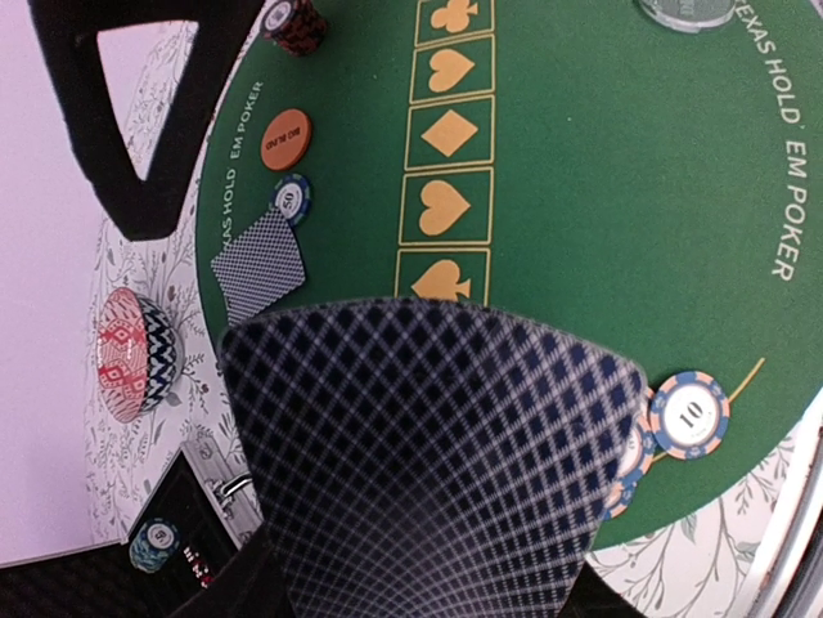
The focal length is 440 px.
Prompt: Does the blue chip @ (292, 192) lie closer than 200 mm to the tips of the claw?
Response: No

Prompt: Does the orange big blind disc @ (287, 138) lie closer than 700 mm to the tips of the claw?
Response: Yes

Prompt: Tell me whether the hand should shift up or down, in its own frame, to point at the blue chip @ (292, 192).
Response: Up

